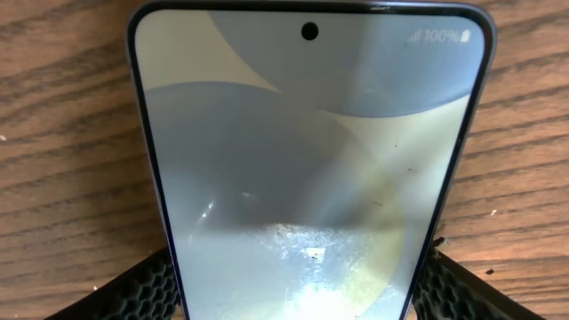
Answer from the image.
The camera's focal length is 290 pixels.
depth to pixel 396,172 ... 2.7 inches.
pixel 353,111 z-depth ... 2.4 inches.
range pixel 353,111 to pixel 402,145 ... 0.6 inches.
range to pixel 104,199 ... 3.4 inches.
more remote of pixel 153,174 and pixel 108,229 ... Pixel 108,229.
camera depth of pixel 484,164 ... 3.2 inches.
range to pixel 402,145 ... 2.5 inches.
